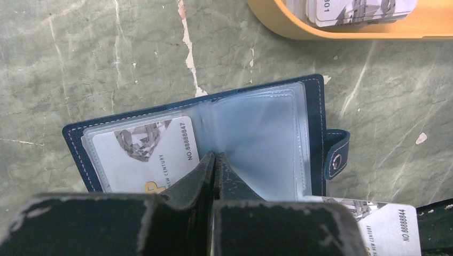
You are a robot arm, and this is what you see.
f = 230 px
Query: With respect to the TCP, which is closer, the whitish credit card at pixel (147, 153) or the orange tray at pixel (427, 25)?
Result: whitish credit card
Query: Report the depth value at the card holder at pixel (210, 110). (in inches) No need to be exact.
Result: 6
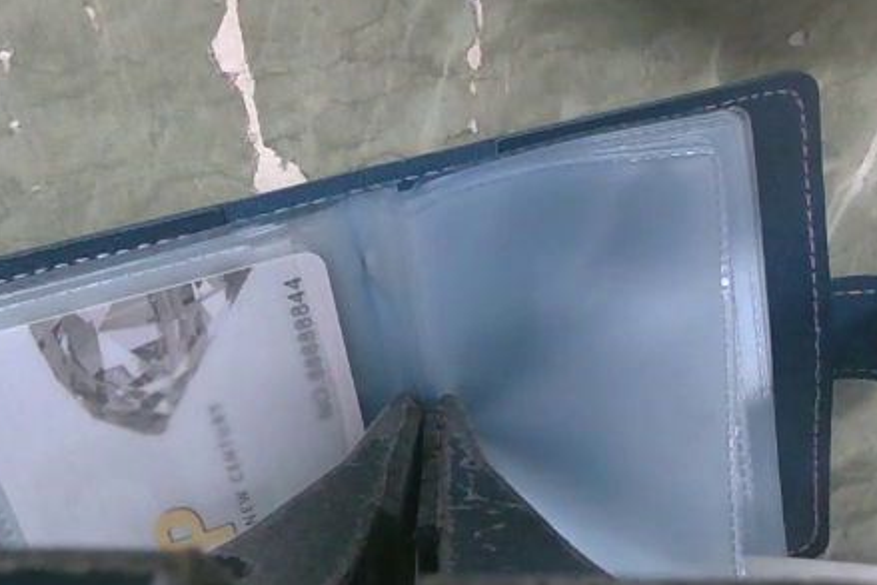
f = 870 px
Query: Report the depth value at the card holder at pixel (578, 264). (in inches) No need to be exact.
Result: 5
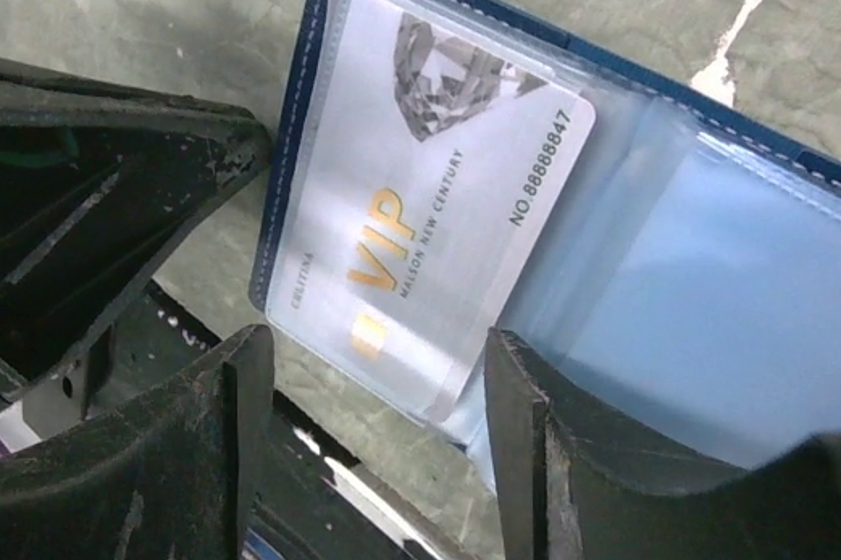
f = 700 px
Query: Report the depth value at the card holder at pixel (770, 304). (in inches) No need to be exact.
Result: 5
